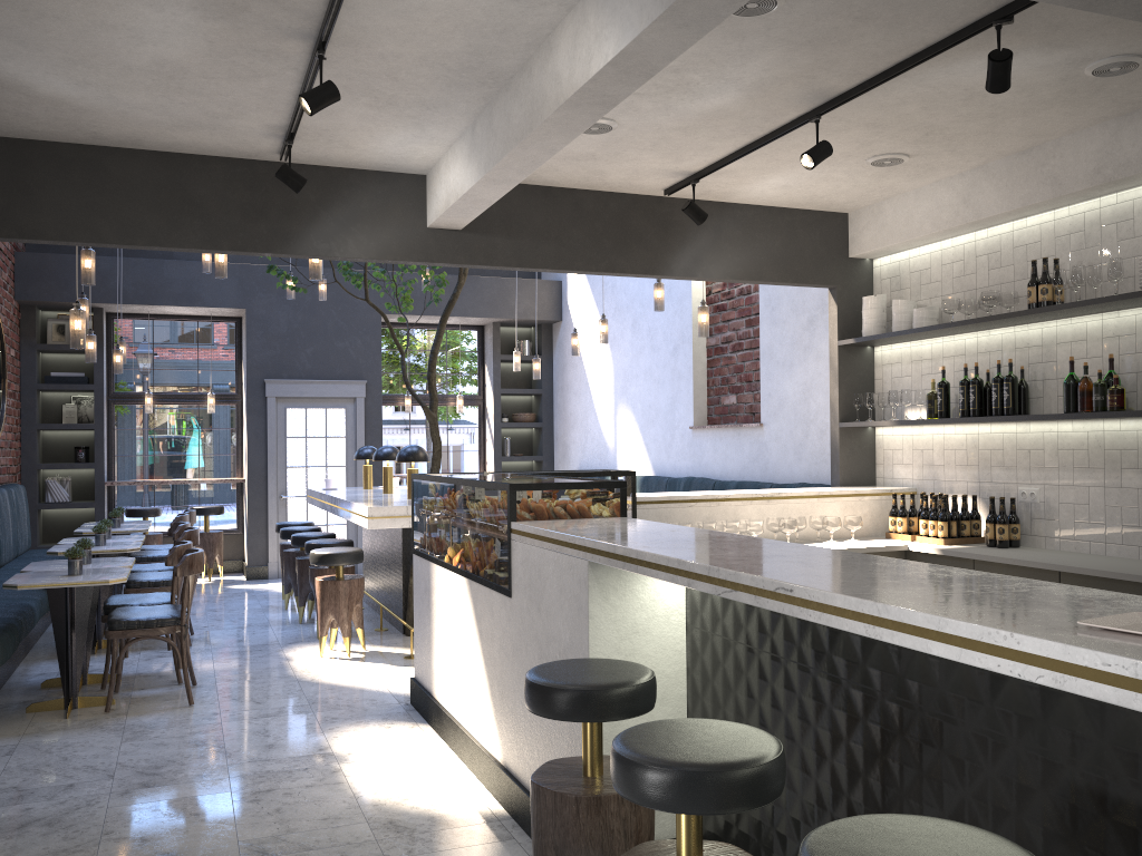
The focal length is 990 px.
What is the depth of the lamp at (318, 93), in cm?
377.3
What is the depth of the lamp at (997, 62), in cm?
357.8
